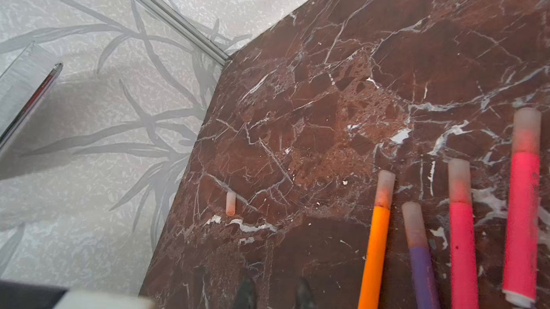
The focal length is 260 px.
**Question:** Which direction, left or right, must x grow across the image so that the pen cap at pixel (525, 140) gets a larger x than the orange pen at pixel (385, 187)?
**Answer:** right

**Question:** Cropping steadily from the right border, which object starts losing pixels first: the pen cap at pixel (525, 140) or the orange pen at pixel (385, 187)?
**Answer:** the pen cap

